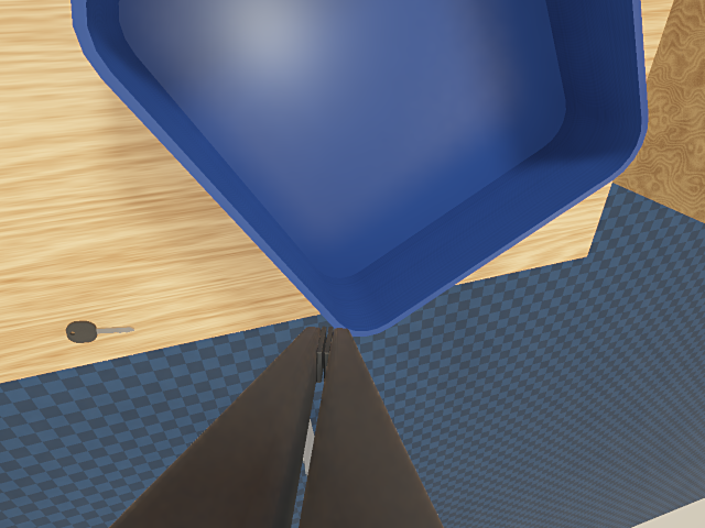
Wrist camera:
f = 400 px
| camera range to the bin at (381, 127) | 340 mm |
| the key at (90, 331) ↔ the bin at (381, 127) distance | 313 mm |
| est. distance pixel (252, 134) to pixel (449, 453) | 2319 mm |
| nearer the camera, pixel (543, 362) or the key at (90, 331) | The key at (90, 331) |
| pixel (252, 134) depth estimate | 314 mm |
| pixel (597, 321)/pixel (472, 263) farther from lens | Pixel (597, 321) |
